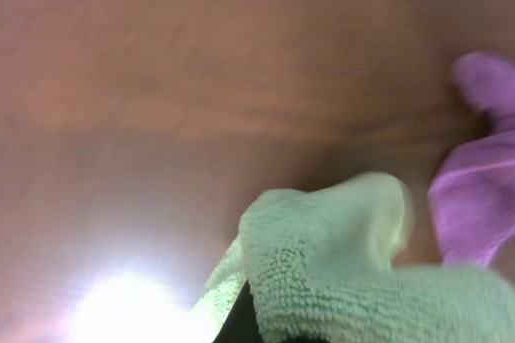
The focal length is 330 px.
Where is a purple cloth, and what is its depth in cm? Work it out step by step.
Pixel: (509, 191)
Opposite edges: (508, 61), (508, 238)
Apparent span = 238 - 61 = 177 px
True span ≈ 15.9 cm
Distance = focal length * true span / apparent span = 330 * 15.9 / 177 = 29.6 cm
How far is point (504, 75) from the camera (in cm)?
28.5
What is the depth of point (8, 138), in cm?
29.6
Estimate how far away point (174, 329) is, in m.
0.292
